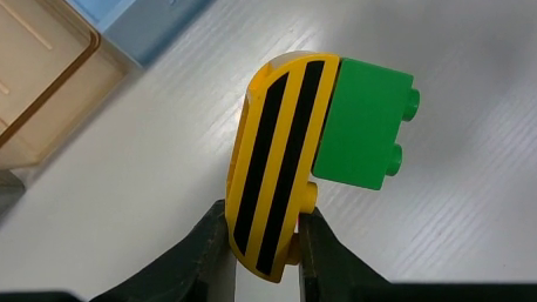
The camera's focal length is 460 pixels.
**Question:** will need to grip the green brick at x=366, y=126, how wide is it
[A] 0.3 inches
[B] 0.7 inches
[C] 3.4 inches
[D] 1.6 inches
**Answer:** B

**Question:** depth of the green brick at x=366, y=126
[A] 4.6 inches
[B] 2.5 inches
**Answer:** A

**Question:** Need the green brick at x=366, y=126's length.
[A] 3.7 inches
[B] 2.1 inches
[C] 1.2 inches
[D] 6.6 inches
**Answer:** C

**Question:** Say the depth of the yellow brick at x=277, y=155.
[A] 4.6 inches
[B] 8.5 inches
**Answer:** A

